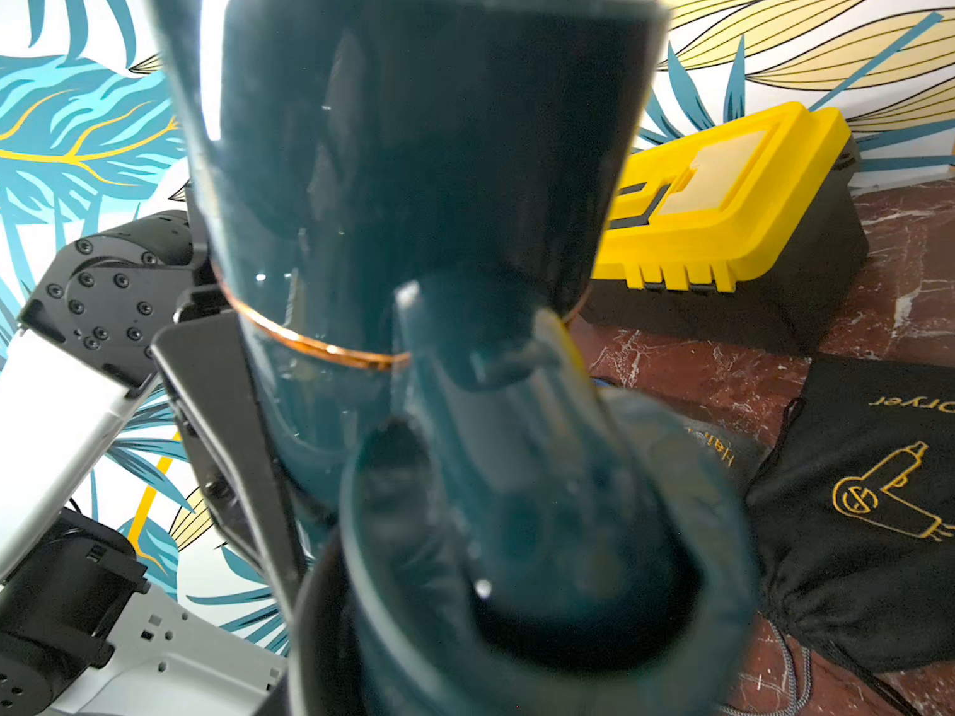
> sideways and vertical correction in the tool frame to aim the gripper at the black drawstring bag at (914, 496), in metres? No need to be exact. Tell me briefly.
It's 0.28 m to the right and 0.12 m down.
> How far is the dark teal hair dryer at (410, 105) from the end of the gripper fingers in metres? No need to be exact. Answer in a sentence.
Measured from the fingertips, the dark teal hair dryer at (410, 105) is 0.09 m away.
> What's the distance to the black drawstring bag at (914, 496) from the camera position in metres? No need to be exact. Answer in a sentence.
Looking through the camera, the black drawstring bag at (914, 496) is about 0.27 m away.
